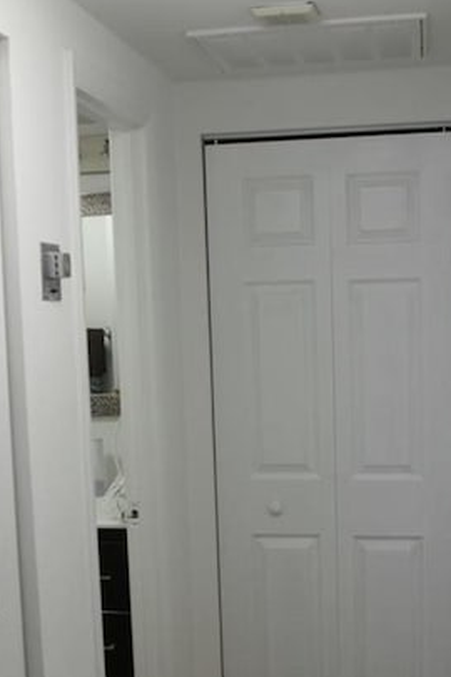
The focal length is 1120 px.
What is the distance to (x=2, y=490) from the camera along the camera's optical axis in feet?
7.06

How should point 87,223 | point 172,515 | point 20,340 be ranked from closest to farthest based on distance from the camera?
point 20,340 → point 172,515 → point 87,223

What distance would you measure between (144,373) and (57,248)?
927 millimetres

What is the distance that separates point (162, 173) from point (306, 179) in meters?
0.47

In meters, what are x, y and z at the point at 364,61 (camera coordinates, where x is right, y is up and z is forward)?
(0.40, 0.80, 3.38)

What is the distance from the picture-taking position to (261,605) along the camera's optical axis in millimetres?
3659

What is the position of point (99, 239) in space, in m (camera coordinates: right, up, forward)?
(-0.45, 0.35, 4.07)

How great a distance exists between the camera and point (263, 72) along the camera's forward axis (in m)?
3.50

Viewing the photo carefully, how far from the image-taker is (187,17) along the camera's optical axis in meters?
2.79

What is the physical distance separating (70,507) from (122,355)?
0.88 metres

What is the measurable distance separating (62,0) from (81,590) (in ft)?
4.27

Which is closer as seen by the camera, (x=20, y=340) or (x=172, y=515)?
(x=20, y=340)

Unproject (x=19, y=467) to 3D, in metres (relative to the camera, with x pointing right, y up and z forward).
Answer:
(-0.41, -0.26, 2.22)

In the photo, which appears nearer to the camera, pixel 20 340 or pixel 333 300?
pixel 20 340

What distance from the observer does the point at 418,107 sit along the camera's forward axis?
352 centimetres

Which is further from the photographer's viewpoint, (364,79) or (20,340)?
(364,79)

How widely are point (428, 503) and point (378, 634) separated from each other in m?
0.46

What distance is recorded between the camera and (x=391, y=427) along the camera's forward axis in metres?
3.57

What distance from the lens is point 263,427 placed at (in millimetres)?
3639

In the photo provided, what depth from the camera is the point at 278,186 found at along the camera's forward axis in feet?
11.8

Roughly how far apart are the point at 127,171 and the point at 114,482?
1220 millimetres

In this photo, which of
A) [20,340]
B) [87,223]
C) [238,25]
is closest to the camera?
[20,340]

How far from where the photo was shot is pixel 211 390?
3.64m
